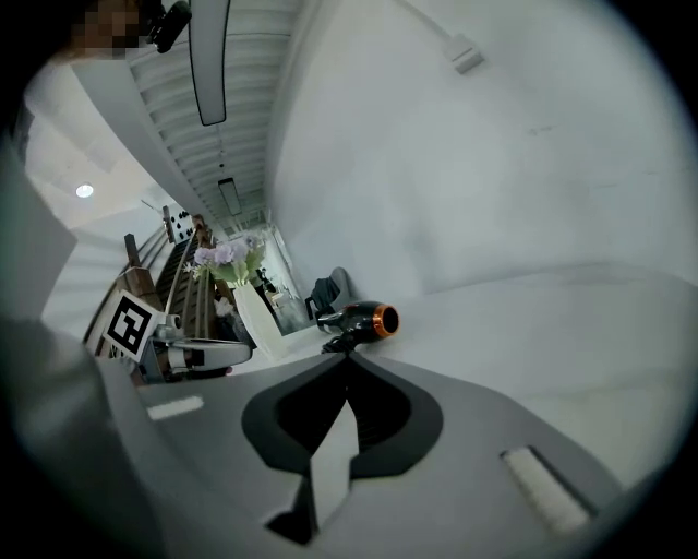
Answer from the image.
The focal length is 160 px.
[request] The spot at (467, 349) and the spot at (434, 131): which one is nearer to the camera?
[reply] spot at (467, 349)
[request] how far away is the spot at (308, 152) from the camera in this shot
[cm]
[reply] 97.1
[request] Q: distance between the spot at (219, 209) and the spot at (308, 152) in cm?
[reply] 293.7
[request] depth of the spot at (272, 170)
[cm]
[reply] 183.1
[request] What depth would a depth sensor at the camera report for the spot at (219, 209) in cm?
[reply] 268.5
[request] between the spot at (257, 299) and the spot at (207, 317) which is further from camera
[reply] spot at (207, 317)
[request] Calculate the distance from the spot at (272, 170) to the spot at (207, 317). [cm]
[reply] 204.2
